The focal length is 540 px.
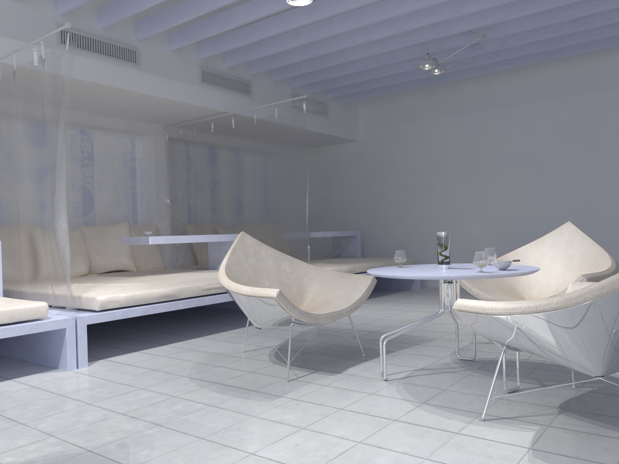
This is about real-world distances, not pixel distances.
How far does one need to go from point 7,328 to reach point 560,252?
3.30 metres

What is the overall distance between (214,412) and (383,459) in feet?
2.65

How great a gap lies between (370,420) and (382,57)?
4.34 metres

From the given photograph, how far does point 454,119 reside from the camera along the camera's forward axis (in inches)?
262

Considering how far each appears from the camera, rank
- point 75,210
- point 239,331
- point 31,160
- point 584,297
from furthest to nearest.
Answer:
point 75,210, point 239,331, point 31,160, point 584,297

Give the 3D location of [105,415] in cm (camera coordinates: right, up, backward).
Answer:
(-85, -77, -224)

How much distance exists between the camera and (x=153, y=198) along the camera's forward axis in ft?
19.6

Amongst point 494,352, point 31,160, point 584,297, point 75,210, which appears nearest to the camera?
point 584,297

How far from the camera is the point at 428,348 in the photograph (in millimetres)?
3293

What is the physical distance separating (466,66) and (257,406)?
4.66 meters

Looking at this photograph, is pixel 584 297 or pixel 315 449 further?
pixel 315 449

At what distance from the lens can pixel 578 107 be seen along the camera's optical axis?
5.80 m

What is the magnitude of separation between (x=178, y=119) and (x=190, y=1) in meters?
1.73

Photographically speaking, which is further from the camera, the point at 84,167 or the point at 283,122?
the point at 84,167

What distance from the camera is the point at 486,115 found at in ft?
21.0

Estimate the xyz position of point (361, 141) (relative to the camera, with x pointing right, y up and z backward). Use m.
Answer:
(0.73, 1.27, -7.47)

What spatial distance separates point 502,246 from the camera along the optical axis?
20.7 feet

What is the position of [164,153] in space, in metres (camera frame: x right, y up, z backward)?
(-1.64, 0.89, -6.06)

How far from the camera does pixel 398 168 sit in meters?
7.13

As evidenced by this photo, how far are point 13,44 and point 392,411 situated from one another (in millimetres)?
3594

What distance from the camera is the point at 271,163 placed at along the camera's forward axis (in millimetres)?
5055

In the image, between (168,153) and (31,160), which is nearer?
(31,160)

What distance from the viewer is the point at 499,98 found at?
20.7 ft
